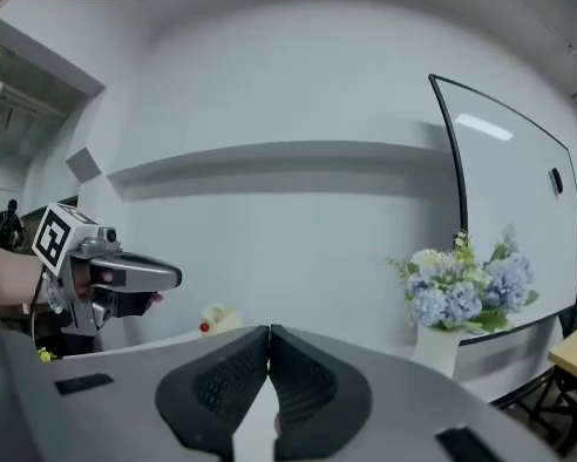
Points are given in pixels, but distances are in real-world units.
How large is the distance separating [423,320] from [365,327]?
0.67 metres

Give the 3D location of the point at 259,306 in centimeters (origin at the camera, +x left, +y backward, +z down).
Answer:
(13.2, -78.1, 35.6)

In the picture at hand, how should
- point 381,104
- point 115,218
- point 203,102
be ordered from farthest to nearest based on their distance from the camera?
point 115,218, point 203,102, point 381,104

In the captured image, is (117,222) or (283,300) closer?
(283,300)

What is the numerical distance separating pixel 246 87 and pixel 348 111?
1.607 ft

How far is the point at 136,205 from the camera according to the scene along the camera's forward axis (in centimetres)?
93.9

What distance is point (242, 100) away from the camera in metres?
0.70

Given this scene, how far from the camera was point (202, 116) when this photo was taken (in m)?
0.72

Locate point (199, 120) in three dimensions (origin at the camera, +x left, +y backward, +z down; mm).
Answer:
(418, -723, -545)

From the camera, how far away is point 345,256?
2.494 feet

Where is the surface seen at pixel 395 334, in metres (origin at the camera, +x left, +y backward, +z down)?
(-0.517, -0.702, 0.483)

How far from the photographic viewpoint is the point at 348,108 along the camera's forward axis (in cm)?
64.4

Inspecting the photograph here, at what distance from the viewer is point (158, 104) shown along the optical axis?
0.78 meters

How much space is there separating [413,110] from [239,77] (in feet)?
2.71

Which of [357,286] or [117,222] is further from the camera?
[117,222]

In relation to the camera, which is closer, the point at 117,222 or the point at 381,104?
the point at 381,104

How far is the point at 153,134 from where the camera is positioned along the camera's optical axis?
2.487 ft

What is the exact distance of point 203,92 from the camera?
2.429ft

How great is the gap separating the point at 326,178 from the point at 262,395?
817 millimetres

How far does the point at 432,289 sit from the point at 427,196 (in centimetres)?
77.1

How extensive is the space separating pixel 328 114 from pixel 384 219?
1.659 ft

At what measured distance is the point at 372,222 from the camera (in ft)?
2.48

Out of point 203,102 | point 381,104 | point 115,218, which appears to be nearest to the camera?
point 381,104
